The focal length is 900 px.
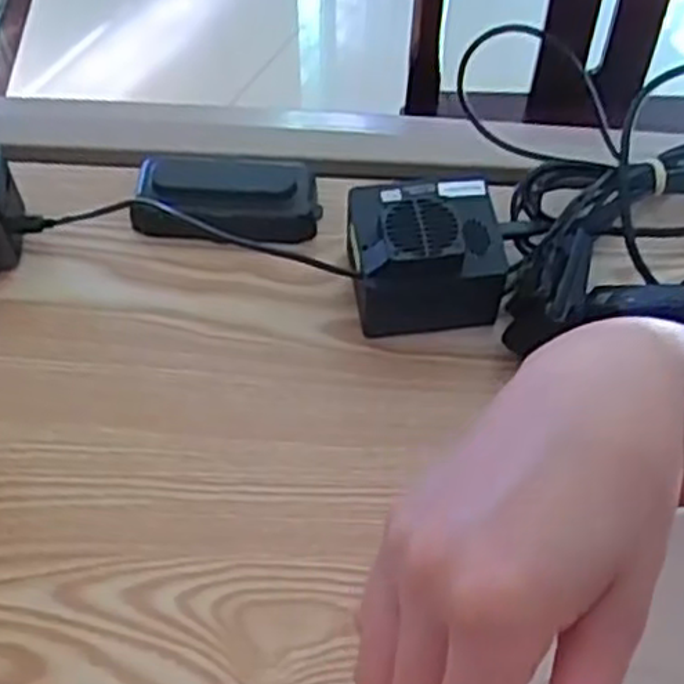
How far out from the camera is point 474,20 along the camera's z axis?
7.977 ft

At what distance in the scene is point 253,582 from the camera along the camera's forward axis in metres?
0.420

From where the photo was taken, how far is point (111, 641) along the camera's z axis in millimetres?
401

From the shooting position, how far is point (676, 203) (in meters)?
0.564

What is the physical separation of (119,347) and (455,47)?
2094 mm

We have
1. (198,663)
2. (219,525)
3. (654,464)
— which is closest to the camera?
(654,464)

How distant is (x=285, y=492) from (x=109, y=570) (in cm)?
9.3

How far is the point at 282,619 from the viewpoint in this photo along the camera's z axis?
0.409m

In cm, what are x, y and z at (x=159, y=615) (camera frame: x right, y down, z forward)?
(-8.6, 12.8, 41.0)

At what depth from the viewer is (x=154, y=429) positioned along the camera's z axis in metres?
0.468

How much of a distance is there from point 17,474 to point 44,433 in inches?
1.06

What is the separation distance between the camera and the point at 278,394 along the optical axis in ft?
1.585

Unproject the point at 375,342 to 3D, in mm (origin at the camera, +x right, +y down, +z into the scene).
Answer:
(18, 1, 504)

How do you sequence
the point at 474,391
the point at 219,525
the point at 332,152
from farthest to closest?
the point at 332,152
the point at 474,391
the point at 219,525

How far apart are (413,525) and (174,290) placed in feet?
1.019

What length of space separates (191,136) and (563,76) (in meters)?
0.671

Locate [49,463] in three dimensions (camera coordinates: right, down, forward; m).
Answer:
(-0.149, 0.062, 0.455)

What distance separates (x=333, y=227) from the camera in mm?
556

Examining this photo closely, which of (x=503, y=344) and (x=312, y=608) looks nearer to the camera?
(x=312, y=608)

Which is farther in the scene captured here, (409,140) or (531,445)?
(409,140)

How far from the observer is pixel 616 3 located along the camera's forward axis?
1.110m

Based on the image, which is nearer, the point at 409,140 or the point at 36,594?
the point at 36,594

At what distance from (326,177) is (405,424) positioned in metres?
0.184
